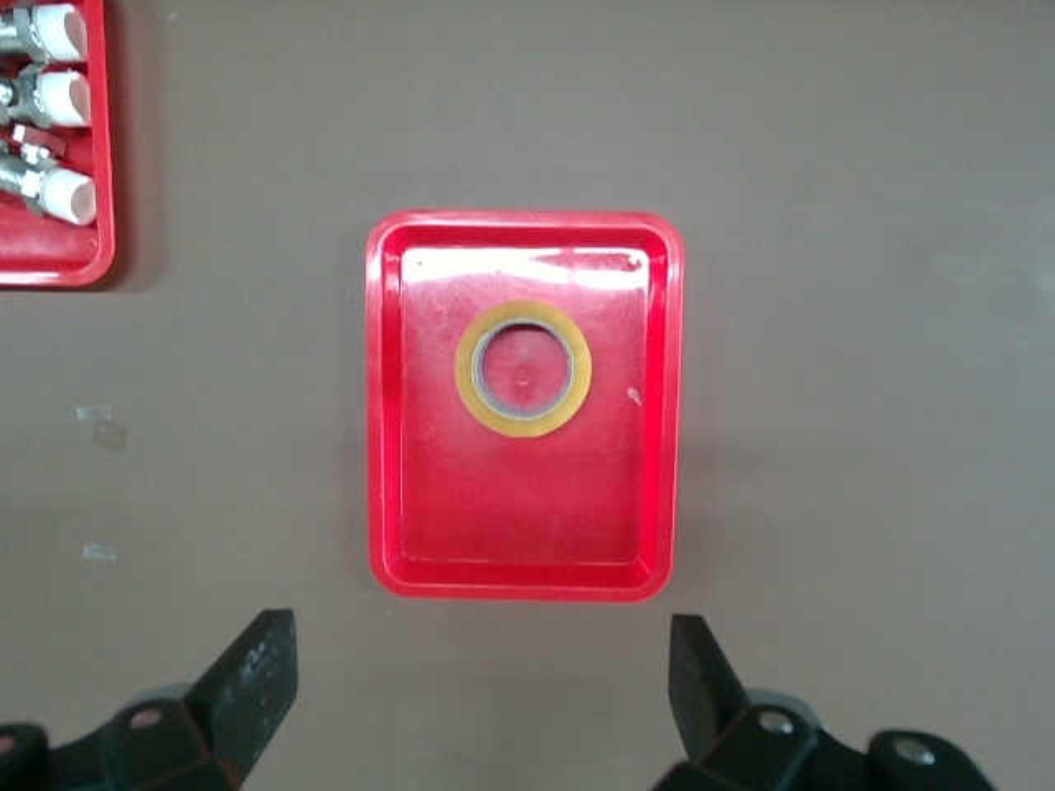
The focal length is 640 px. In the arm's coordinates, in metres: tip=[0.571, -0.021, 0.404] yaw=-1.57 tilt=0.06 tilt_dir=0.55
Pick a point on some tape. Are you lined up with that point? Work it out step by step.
Tape: at (518, 424)
Where the gripper would land: (529, 434)
Offset right in the image ≈ -0.009 m
Offset up in the image ≈ 0.013 m
Image right, in the arm's axes = (cos(yaw), sin(yaw)) = (cos(-1.57), sin(-1.57)) = (0.001, -1.000)
Image up, in the arm's axes = (-sin(yaw), cos(yaw)) = (1.000, 0.001)
Move = offset right · image right + offset up · image up = -0.009 · (0.001, -1.000) + 0.013 · (1.000, 0.001) = (0.013, 0.009) m
New position = tip + move = (0.571, -0.021) + (0.013, 0.009) = (0.584, -0.012) m
Distance to move = √(0.013² + 0.009²) = 0.016 m
Lined up (within 0.02 m)? 0.016 < 0.02, so yes
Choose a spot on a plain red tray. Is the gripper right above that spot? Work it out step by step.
Plain red tray: at (482, 511)
Where the gripper would land: (529, 434)
Offset right in the image ≈ -0.044 m
Offset up in the image ≈ -0.070 m
Image right, in the arm's axes = (cos(yaw), sin(yaw)) = (cos(-1.57), sin(-1.57)) = (0.001, -1.000)
Image up, in the arm's axes = (-sin(yaw), cos(yaw)) = (1.000, 0.001)
Move = offset right · image right + offset up · image up = -0.044 · (0.001, -1.000) + (-0.070) · (1.000, 0.001) = (-0.070, 0.044) m
New position = tip + move = (0.571, -0.021) + (-0.070, 0.044) = (0.501, 0.023) m
Distance to move = √((-0.070)² + 0.044²) = 0.083 m
Lined up (within 0.02 m)? 0.083 ≥ 0.02, so no
